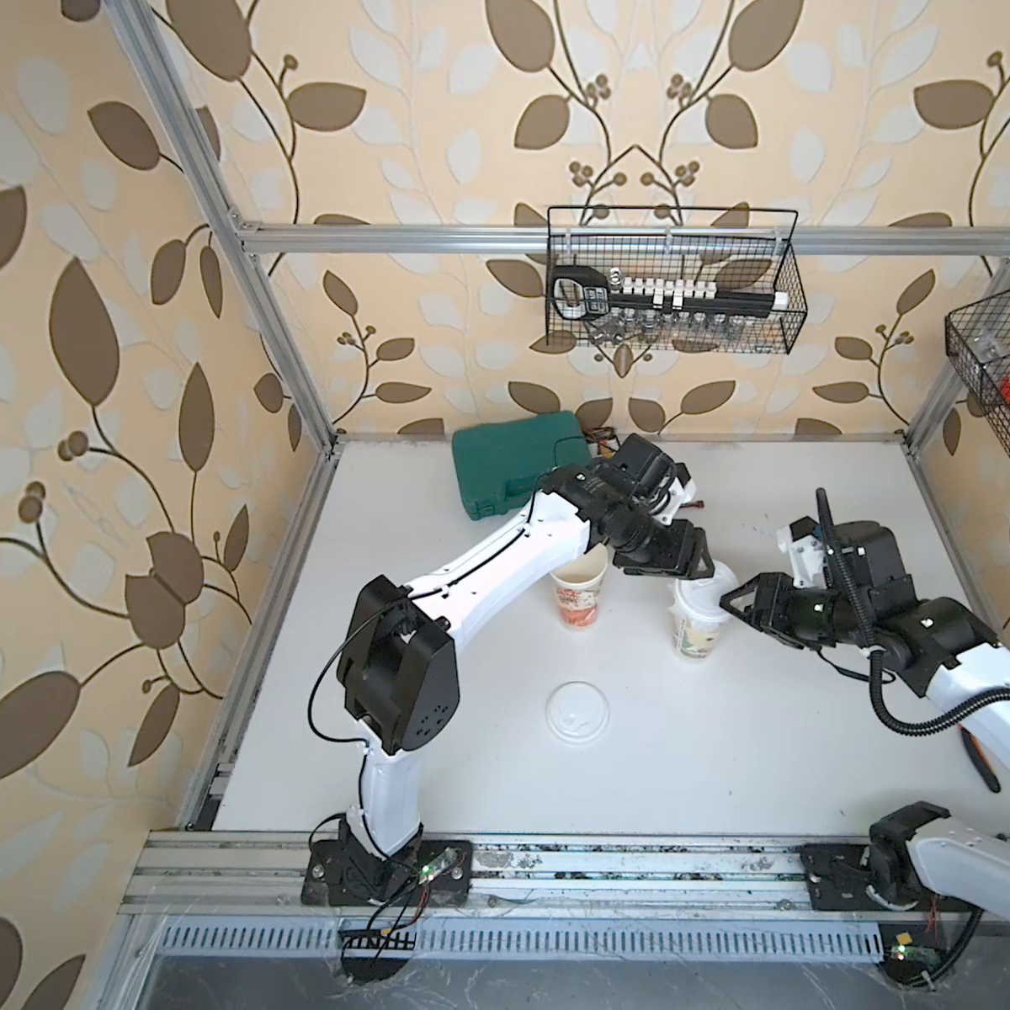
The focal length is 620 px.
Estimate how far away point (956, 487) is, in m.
1.221
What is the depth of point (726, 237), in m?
0.923
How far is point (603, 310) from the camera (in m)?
0.896
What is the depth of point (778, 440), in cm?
126.8
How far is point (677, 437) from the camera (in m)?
1.274
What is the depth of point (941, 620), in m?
0.547
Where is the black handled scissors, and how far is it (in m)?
(578, 291), 0.862 m
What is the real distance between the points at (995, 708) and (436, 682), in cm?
43.8
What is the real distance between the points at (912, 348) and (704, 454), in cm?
41.3
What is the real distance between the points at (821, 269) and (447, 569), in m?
0.802
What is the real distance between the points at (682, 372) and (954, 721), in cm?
78.5
